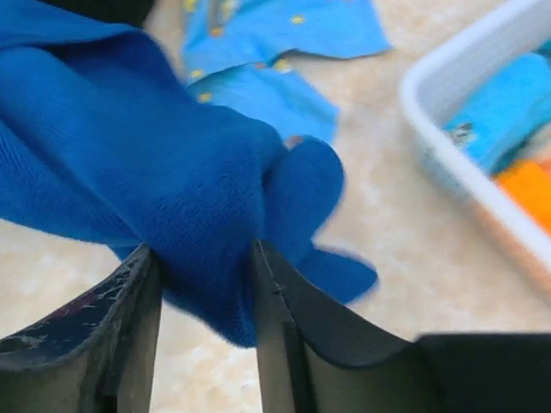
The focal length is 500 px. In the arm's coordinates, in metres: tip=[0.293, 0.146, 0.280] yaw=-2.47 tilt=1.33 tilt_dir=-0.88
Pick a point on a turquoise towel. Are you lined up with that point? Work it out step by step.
Turquoise towel: at (274, 6)
Spot straight below the gripper: (208, 248)
Offset right in the picture ≈ 0.048 m
Offset up in the picture ≈ 0.344 m
Picture right, in the arm's axes = (cos(yaw), sin(yaw)) = (cos(-2.47), sin(-2.47)) = (-0.783, -0.622)
Picture up, in the arm's axes = (-sin(yaw), cos(yaw)) = (0.622, -0.783)
Move = offset right × picture right + offset up × picture up = 0.048 × (-0.783, -0.622) + 0.344 × (0.622, -0.783) = (0.176, -0.299) m
Target = tip + move = (0.293, 0.146) + (0.176, -0.299) = (0.469, -0.153) m
Distance to move = √(0.176² + (-0.299)²) = 0.347 m
Lined up (within 0.02 m)? 0.347 ≥ 0.02, so no
